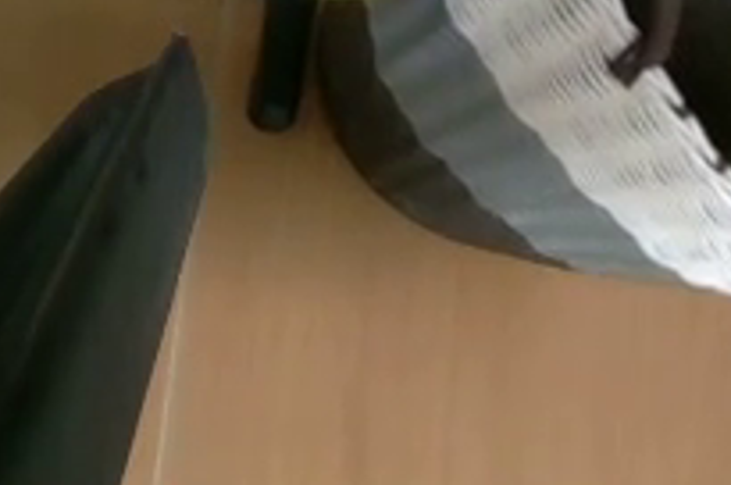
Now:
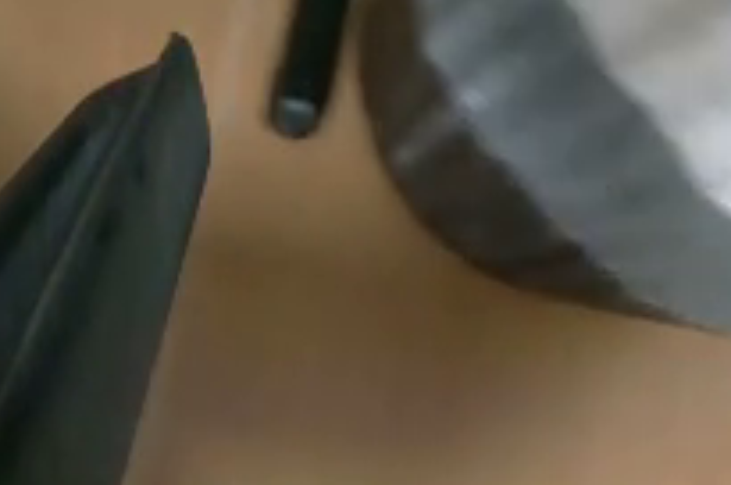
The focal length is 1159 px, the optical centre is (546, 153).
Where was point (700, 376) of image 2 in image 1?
[596, 299]
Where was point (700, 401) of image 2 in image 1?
[596, 318]
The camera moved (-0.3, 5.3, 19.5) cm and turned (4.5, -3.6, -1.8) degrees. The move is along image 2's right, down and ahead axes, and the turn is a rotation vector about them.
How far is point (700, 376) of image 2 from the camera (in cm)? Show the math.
In image 1: (596, 299)
Lens distortion: small
With the camera's turn undone = (596, 299) rotated by (-4.5, 3.6, 1.8) degrees = (664, 396)
Disparity in x = 664 - 700 = -36 px
Pixels from centre = 664 - 546 = 118 px
Depth = (focal length * move right - pixels from centre * move ahead) / disparity = (1159 * (-0.3) - 118 * 19.5) / (-36) = (-347.7 - 2301) / (-36) = -2648.7 / (-36) = 73.6 cm
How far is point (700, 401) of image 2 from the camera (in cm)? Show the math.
In image 1: (596, 318)
Lens distortion: small
With the camera's turn undone = (596, 318) rotated by (-4.5, 3.6, 1.8) degrees = (664, 416)
Disparity in x = 664 - 700 = -36 px
Pixels from centre = 664 - 546 = 118 px
Depth = (focal length * move right - pixels from centre * move ahead) / disparity = (1159 * (-0.3) - 118 * 19.5) / (-36) = (-347.7 - 2301) / (-36) = -2648.7 / (-36) = 73.6 cm
